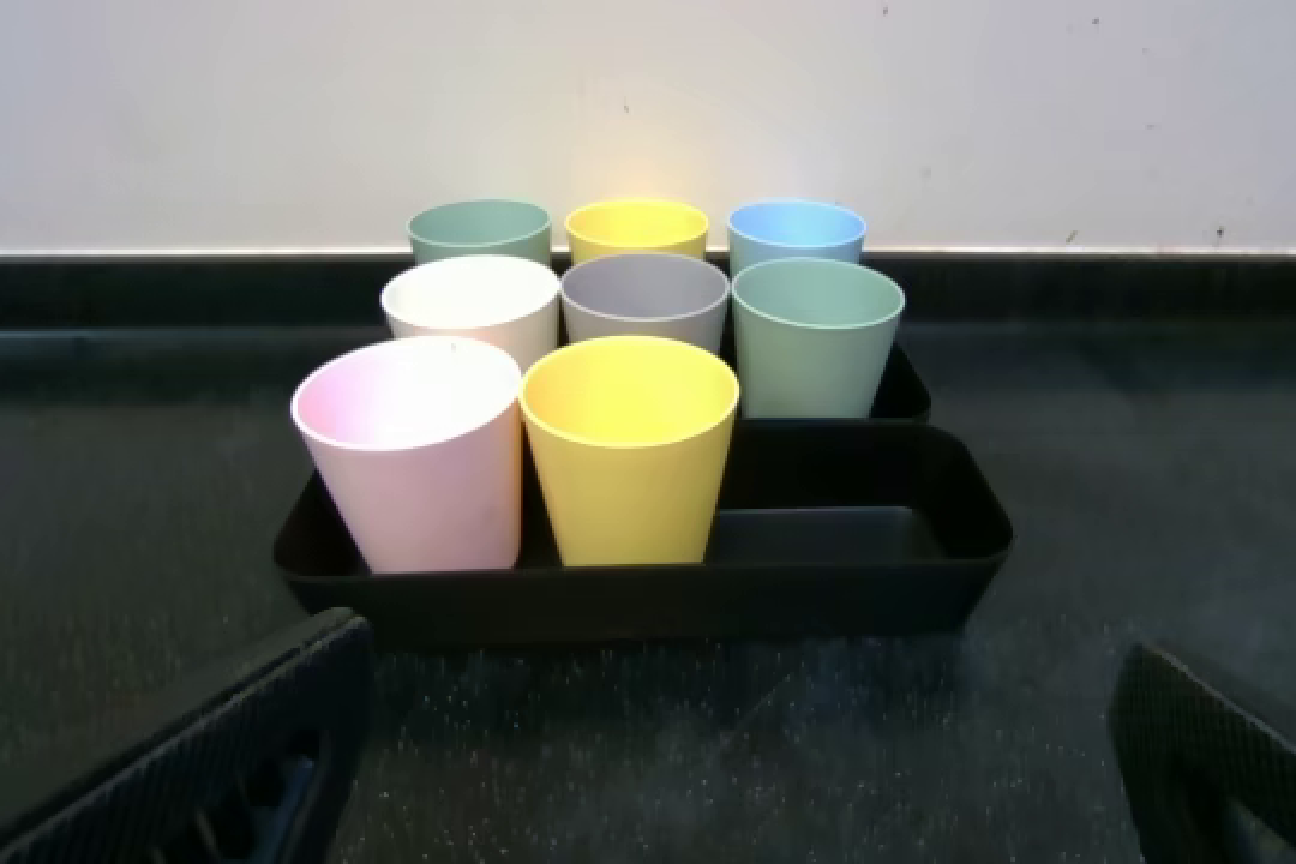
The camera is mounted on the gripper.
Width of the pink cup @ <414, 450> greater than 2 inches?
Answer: Yep
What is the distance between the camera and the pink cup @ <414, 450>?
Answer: 9.3 inches
